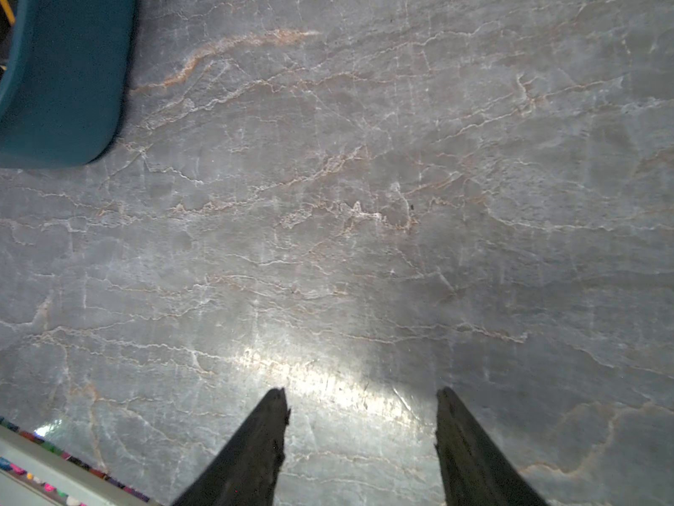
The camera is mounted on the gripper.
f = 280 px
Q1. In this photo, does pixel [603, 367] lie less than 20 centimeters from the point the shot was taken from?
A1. Yes

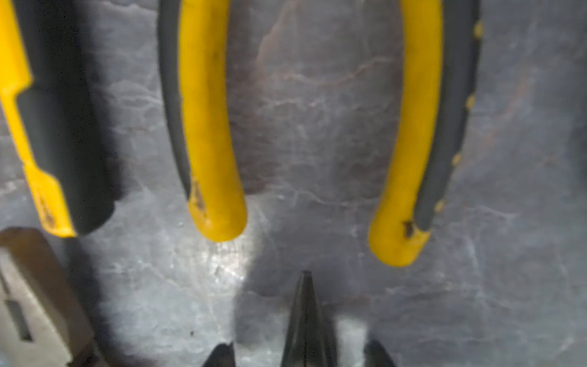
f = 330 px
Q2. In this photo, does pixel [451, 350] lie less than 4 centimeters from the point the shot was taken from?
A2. No

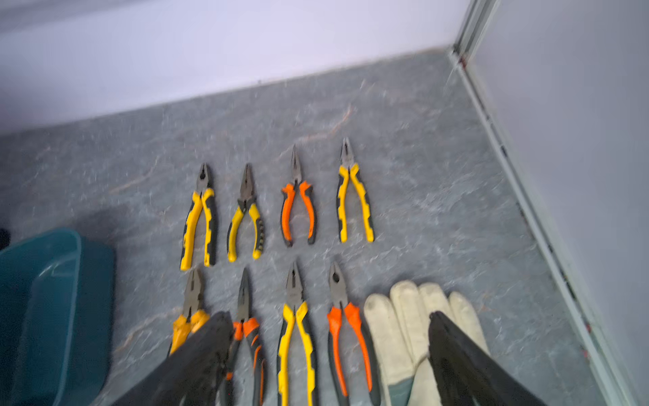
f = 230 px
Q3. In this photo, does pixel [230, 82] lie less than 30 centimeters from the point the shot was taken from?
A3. No

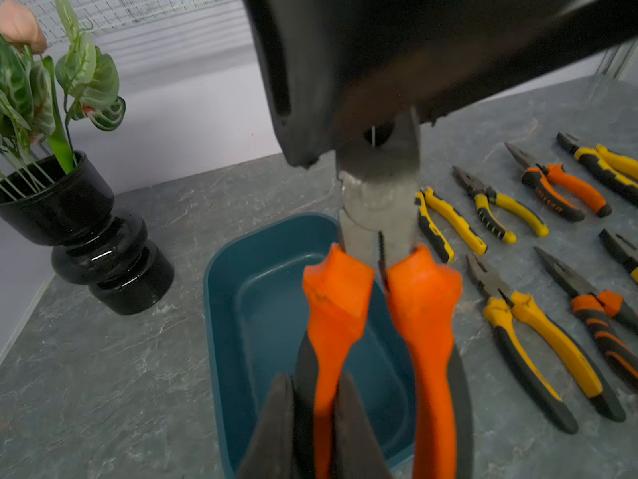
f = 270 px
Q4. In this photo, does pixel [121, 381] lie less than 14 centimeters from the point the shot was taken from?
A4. No

